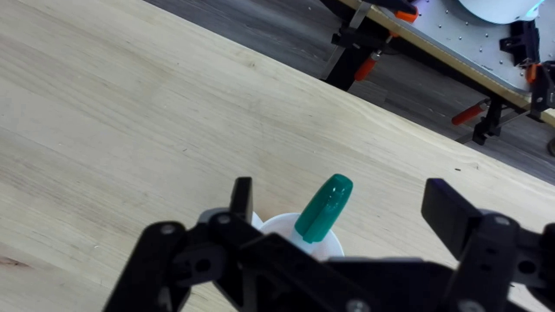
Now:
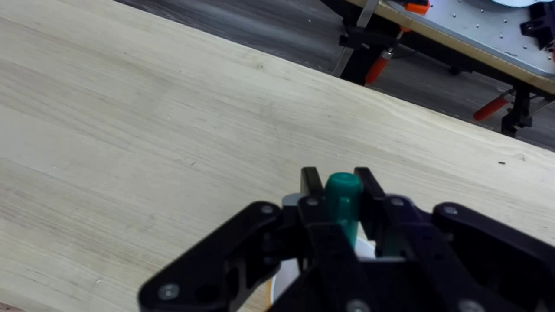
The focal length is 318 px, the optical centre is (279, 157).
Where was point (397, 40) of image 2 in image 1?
[386, 43]
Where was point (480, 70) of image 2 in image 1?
[459, 79]
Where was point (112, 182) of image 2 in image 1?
[112, 161]
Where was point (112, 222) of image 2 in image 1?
[109, 196]
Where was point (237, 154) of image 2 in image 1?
[225, 144]
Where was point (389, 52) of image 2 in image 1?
[378, 54]
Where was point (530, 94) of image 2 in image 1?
[502, 105]
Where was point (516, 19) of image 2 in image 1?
[496, 34]
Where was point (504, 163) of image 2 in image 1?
[460, 169]
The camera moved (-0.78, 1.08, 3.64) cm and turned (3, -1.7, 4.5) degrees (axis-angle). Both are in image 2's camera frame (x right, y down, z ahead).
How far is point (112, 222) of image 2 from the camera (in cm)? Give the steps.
In image 1: (109, 196)
Lens distortion: small
Without the rotation = (109, 196) rotated by (-3, 1.7, -4.5) degrees = (124, 225)
Shift in x = 124 - 112 = 12 px
Pixels from centre = 124 - 279 = -155 px
Depth = (focal length · move right - pixels from centre · move ahead) / shift = (318 · (-0.78) - (-155) · 3.64) / 12 = (-248.04 - (-564.2)) / 12 = 316.16 / 12 = 26.3 cm
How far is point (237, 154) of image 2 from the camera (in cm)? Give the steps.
In image 1: (225, 144)
Lens distortion: small
Without the rotation = (225, 144) rotated by (-3, 1.7, -4.5) degrees = (234, 165)
Shift in y = 165 - 154 = 11 px
Pixels from centre = 165 - 157 = 8 px
Depth = (focal length · move down - pixels from centre · move ahead) / shift = (318 · 1.08 - 8 · 3.64) / 11 = (343.44 - 29.12) / 11 = 314.32 / 11 = 28.6 cm
